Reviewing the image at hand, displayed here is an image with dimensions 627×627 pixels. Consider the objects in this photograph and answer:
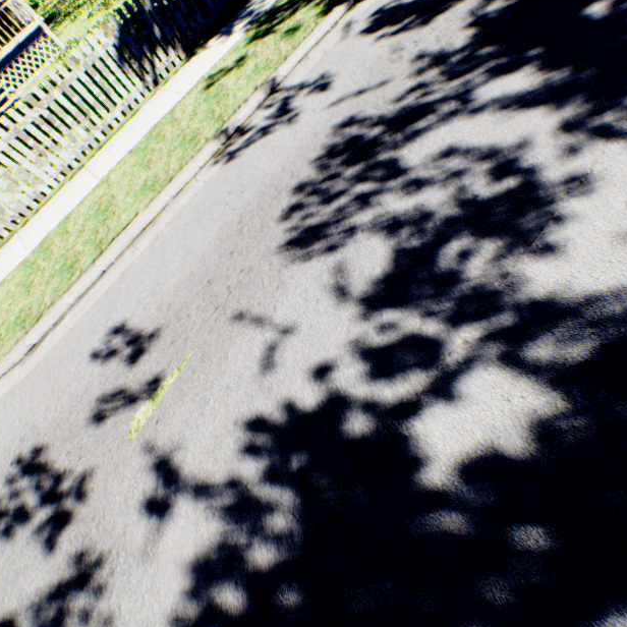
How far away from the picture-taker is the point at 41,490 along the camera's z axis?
3.23 m

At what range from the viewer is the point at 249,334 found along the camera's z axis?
10.2ft

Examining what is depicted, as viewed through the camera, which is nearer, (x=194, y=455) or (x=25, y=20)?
(x=194, y=455)

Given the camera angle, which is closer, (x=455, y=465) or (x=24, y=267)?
(x=455, y=465)

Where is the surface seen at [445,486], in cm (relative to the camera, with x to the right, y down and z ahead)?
(80, 105, 199)

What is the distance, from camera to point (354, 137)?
149 inches

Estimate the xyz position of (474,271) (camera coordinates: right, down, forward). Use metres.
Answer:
(1.24, -0.32, 2.52)

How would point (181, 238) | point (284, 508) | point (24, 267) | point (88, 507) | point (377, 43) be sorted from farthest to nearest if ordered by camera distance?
point (24, 267) > point (377, 43) > point (181, 238) > point (88, 507) > point (284, 508)

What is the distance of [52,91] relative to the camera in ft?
19.3

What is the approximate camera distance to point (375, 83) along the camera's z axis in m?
4.11

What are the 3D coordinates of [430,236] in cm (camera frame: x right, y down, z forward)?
(100, -66, 281)

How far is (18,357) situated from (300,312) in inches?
163

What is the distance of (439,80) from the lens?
144 inches

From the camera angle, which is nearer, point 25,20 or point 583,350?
point 583,350

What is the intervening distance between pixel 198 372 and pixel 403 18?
17.8 feet

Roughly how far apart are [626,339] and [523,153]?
1759 millimetres

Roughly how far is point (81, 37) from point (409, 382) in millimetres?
19183

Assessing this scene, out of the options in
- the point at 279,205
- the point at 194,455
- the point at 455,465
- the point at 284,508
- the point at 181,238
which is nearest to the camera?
the point at 455,465

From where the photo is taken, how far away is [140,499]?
2.76 meters

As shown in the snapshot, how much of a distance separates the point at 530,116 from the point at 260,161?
9.94 feet

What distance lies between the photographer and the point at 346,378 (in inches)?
99.6

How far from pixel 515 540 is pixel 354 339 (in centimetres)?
154

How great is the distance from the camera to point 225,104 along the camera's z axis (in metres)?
5.24
